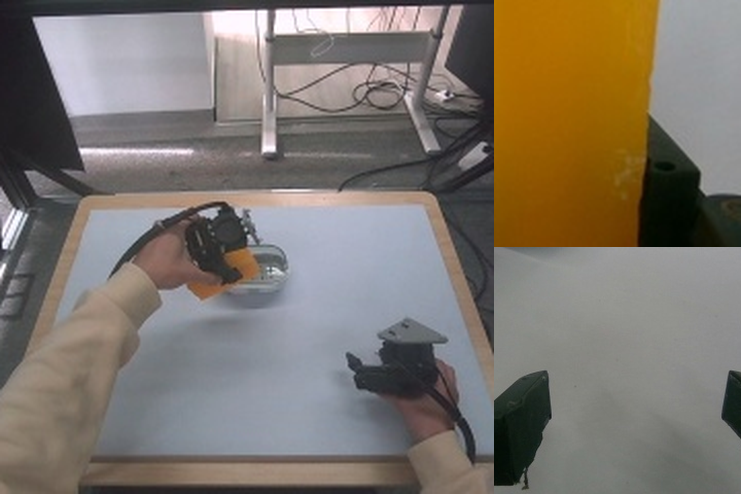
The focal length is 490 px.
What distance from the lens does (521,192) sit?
0.076m

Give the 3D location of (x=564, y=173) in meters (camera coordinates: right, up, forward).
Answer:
(-0.008, -0.008, 0.078)

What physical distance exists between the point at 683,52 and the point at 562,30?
0.164 meters

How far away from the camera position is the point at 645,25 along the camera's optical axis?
0.077 metres

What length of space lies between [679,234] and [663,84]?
0.148 m

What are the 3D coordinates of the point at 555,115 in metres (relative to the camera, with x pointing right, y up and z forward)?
(-0.010, 0.001, 0.075)

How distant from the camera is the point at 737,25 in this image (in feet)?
0.770

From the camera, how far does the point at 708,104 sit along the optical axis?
0.232m

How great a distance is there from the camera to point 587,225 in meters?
0.081

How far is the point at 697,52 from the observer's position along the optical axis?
0.765ft

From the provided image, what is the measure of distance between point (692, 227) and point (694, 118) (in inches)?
5.81

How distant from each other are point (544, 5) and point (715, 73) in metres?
0.169

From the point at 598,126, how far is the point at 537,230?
1.9 cm

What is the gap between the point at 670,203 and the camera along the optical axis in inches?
3.41

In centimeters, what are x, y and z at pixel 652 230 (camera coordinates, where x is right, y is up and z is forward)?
(0.5, -1.8, 8.7)

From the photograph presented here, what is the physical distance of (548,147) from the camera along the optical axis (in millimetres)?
76

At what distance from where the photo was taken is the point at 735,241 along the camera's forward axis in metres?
0.076
